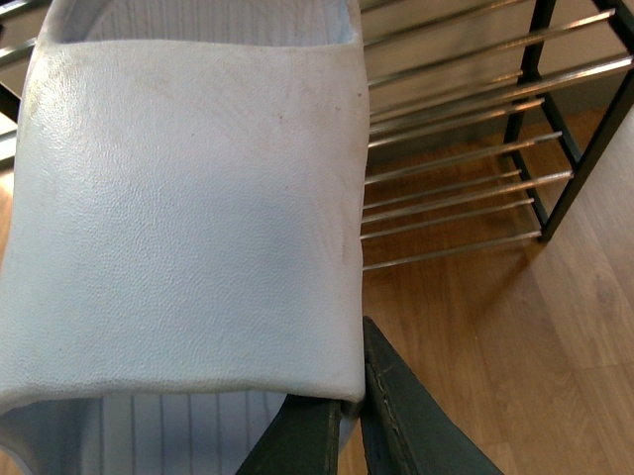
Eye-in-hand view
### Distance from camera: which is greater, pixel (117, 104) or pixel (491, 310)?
pixel (491, 310)

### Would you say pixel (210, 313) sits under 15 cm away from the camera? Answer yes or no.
yes

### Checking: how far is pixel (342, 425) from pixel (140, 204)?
around 5.8 cm

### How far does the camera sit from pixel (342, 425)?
around 7.9 cm

